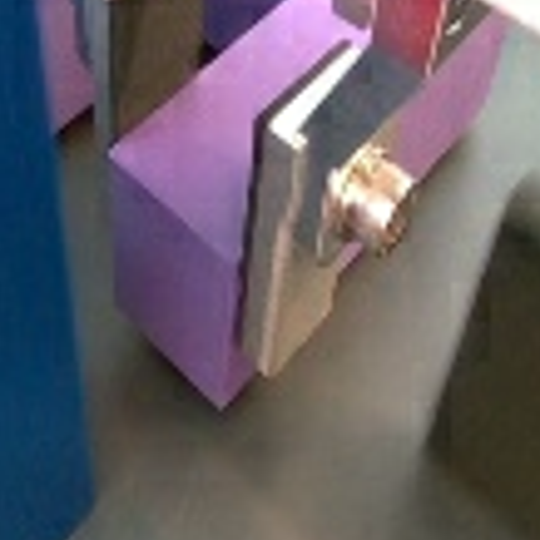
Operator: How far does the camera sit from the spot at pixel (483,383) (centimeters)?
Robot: Maybe 13.8 centimeters.
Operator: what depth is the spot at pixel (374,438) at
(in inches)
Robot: Roughly 6.1 inches.
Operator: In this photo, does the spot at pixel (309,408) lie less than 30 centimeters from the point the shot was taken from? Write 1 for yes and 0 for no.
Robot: 1
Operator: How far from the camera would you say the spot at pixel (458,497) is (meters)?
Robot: Its depth is about 0.151 meters.
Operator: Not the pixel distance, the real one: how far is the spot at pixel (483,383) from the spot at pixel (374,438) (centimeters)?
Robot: The distance is about 2.6 centimeters.
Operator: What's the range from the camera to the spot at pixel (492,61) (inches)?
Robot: About 8.1 inches.
